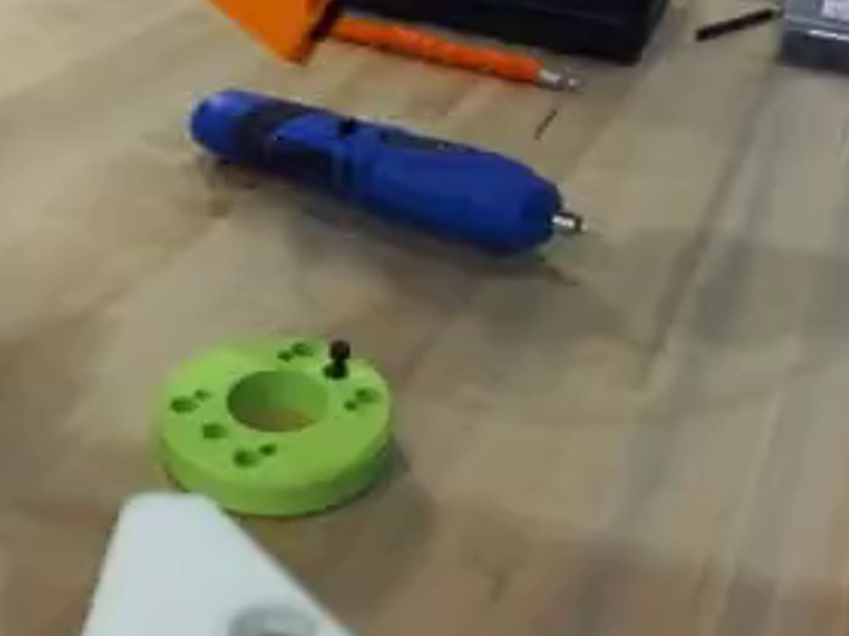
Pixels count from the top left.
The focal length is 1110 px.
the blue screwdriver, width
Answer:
1.7 inches
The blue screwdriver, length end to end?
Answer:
8.5 inches
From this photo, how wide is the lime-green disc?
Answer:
3.3 inches
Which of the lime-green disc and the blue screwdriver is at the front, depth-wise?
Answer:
the lime-green disc
